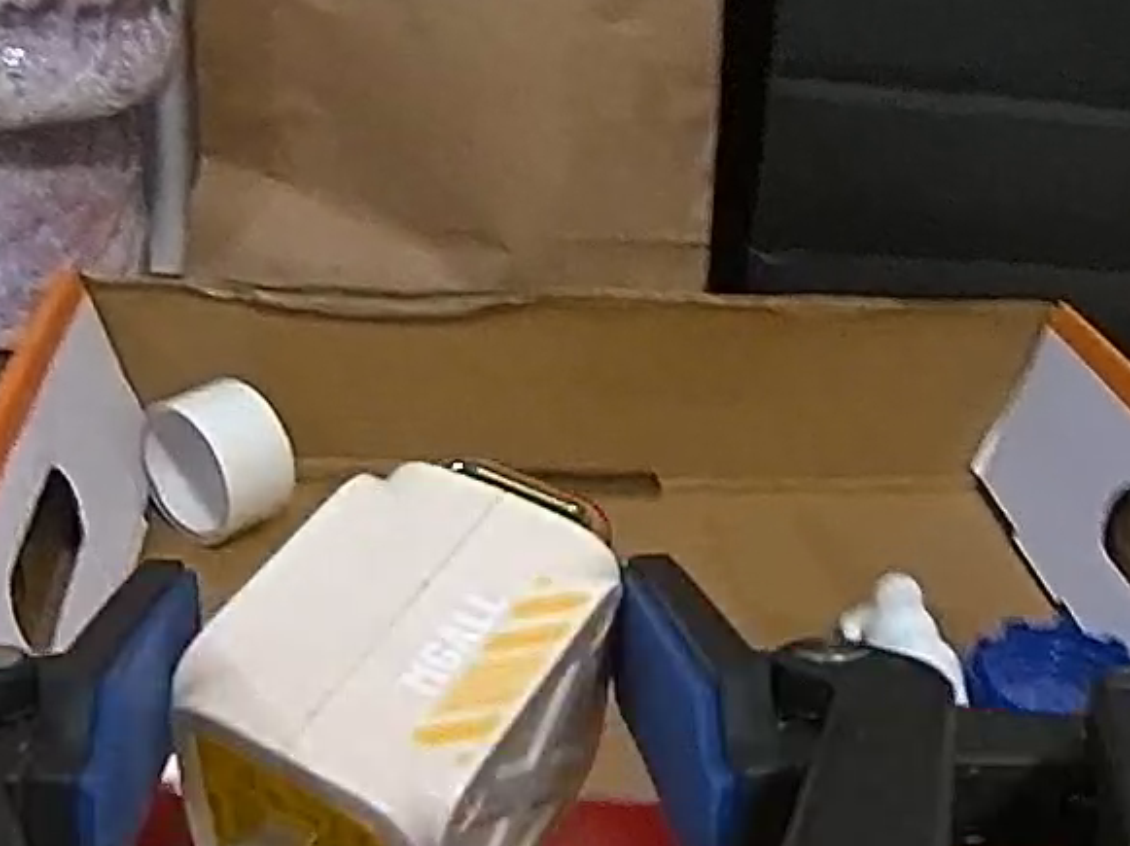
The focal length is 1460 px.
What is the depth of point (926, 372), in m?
0.46
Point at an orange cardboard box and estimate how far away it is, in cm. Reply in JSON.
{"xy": [12, 469], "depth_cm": 34.9}
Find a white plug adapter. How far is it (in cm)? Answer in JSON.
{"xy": [397, 716], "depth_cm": 13.1}
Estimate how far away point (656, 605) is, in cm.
13.5
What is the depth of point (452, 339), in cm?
45.7
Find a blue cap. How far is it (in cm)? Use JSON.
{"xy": [1039, 654], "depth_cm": 35.4}
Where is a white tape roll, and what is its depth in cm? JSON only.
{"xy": [218, 454], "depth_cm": 41.0}
